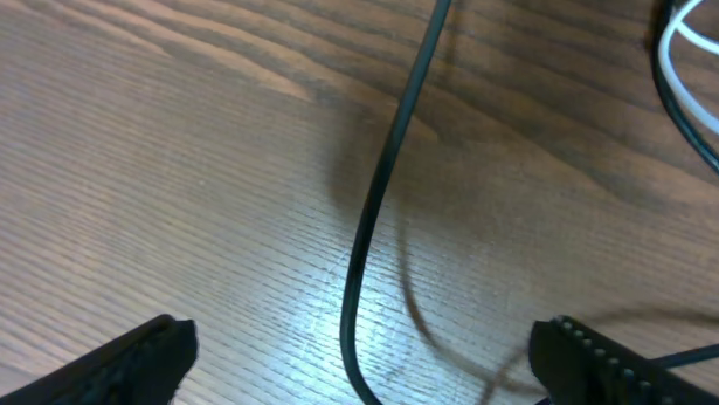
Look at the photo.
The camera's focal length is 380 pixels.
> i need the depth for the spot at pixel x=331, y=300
180mm.
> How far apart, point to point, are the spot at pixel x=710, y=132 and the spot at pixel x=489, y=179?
87mm.
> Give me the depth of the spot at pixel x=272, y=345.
187mm.
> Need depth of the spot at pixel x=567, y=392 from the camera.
85mm.
